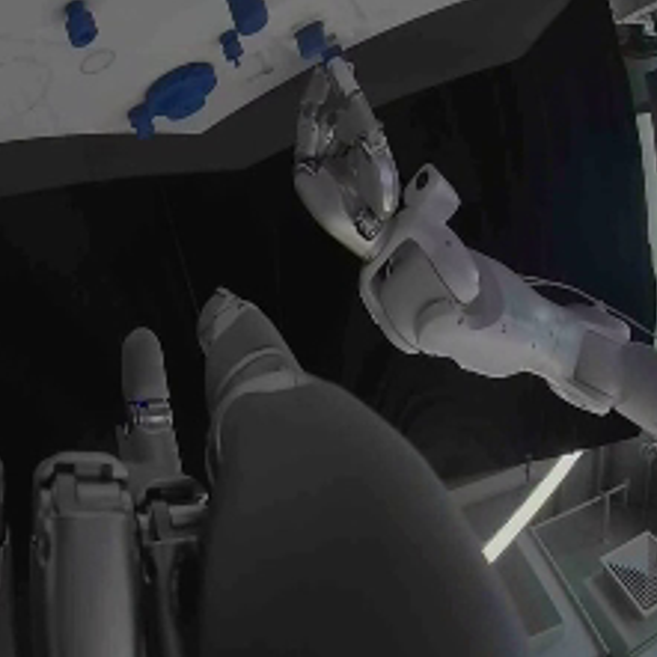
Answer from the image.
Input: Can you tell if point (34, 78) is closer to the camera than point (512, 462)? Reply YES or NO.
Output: YES
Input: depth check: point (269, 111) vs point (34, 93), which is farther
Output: That would be point (269, 111).
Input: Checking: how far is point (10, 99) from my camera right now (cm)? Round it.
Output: 18 cm.
